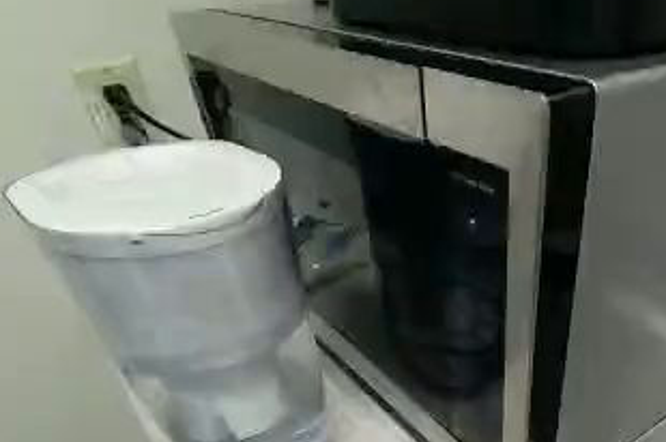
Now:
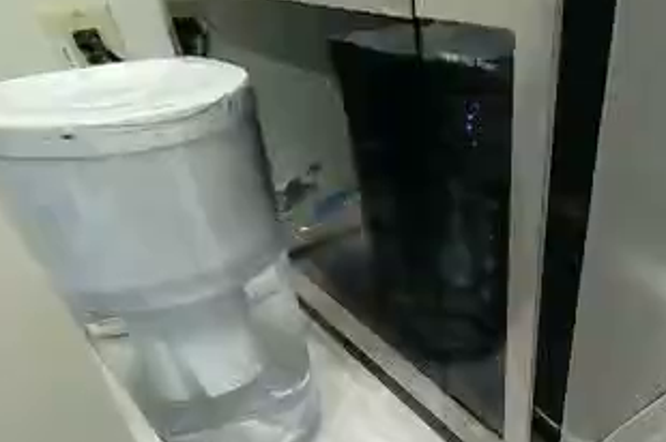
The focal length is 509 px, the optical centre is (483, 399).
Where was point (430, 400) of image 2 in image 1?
[435, 436]
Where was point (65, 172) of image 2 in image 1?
[130, 269]
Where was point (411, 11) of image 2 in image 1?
[423, 134]
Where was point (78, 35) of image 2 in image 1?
[107, 90]
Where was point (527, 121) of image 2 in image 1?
[519, 235]
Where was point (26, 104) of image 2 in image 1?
[90, 202]
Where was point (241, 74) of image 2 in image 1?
[276, 169]
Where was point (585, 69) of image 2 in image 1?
[566, 198]
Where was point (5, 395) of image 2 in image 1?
[35, 421]
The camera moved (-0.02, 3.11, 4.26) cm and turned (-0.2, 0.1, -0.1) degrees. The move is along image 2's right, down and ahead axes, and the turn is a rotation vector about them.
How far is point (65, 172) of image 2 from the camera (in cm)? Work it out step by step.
In image 1: (130, 269)
Lens distortion: too large to triangulate
Depth by eye ≈ 22.0 cm
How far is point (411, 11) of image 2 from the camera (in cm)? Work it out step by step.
In image 1: (423, 134)
Lens distortion: small
Without the rotation = (423, 134) rotated by (0.2, -0.1, 0.1) degrees = (422, 132)
Shift in y = 132 - 11 = 121 px
Pixels from centre = 132 - 399 = -267 px
Depth = (focal length · move down - pixels from centre · move ahead) / shift = (509 · 3.11 - (-267) · 4.26) / 121 = (1582.99 - (-1137.42)) / 121 = 2720.41 / 121 = 22.5 cm
